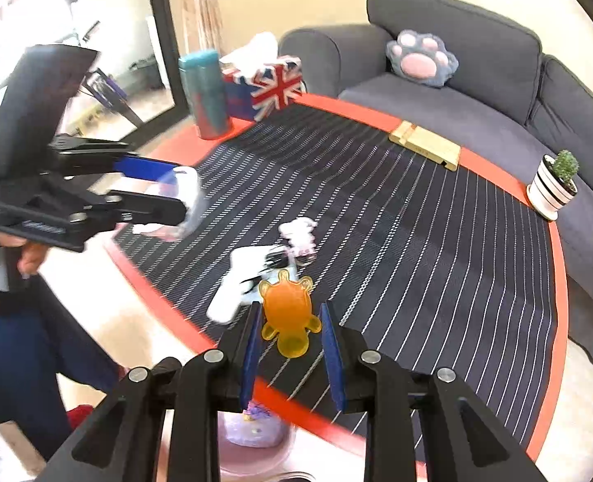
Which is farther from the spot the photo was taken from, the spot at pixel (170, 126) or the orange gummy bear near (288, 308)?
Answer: The spot at pixel (170, 126)
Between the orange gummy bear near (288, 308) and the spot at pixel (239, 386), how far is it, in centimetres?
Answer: Approx. 5.4 cm
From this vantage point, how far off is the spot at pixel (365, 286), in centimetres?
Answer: Approx. 23.9 cm
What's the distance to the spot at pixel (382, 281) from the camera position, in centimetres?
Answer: Approx. 24.1 cm
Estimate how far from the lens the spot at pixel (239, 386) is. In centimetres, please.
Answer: Approx. 6.4 cm
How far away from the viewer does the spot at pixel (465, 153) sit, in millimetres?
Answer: Approx. 388 mm
